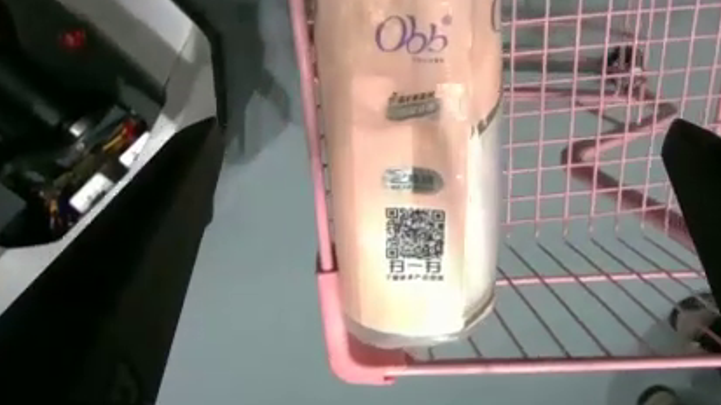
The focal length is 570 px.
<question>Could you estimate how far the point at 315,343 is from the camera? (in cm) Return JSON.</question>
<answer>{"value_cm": 121.0}</answer>
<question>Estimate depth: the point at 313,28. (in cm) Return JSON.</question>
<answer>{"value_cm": 24.7}</answer>
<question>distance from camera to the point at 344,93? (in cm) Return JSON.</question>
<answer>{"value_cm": 23.5}</answer>
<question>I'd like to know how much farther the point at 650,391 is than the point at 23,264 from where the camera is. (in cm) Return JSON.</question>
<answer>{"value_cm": 55.0}</answer>
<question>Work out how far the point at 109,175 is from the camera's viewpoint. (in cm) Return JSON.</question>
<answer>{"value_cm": 83.6}</answer>
